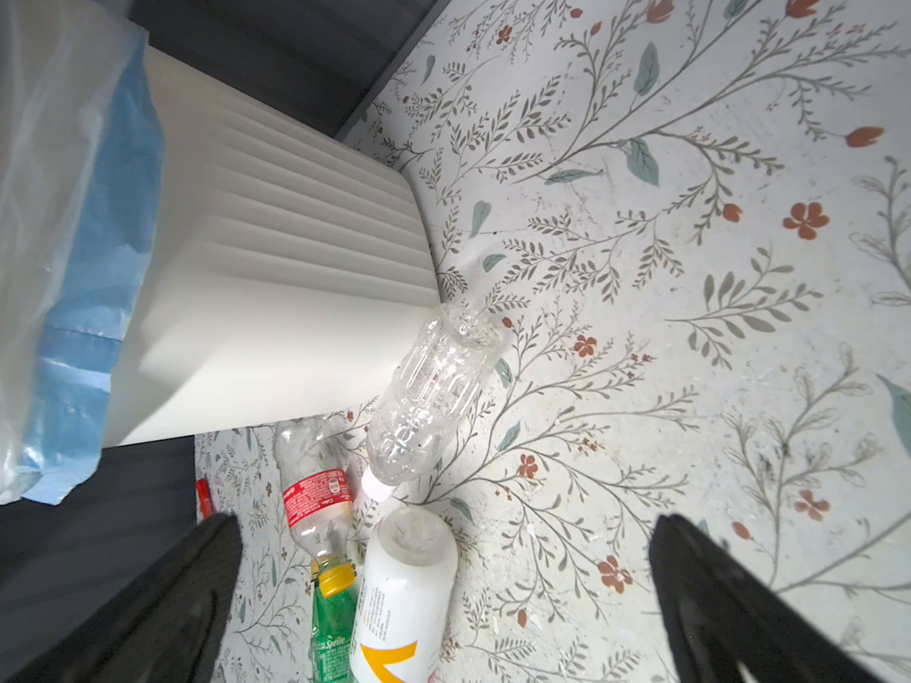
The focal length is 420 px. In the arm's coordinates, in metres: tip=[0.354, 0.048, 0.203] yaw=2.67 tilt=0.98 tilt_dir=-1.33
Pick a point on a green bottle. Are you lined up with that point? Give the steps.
Green bottle: pixel (335, 599)
Spot straight below the gripper: (688, 450)
Gap right in the image: about -0.295 m
Gap up in the image: about -0.139 m
Image right, in the arm's axes = (cos(yaw), sin(yaw)) = (cos(2.67), sin(2.67)) = (-0.891, 0.454)
Image up, in the arm's axes = (-sin(yaw), cos(yaw)) = (-0.454, -0.891)
Move = gap right * image right + gap up * image up = -0.295 * (-0.891, 0.454) + (-0.139) * (-0.454, -0.891) = (0.326, -0.010) m
Goal = tip + move = (0.354, 0.048) + (0.326, -0.010) = (0.680, 0.038) m
Length of the move = sqrt(0.326^2 + (-0.010)^2) = 0.326 m
Lined up (within 0.02 m)? 0.326 >= 0.02, so no
